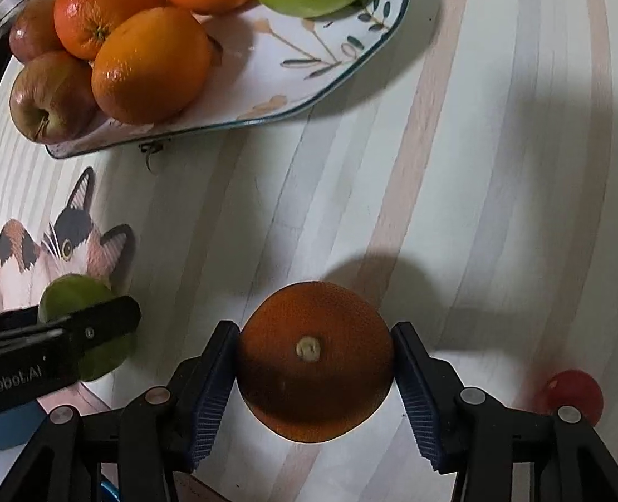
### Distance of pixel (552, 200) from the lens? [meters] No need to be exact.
0.11

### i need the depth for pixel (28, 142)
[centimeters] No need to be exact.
25

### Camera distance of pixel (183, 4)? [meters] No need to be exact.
0.14

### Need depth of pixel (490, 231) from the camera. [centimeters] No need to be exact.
12

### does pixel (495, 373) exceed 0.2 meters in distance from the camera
No.

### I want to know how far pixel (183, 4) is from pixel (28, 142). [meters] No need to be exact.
0.25

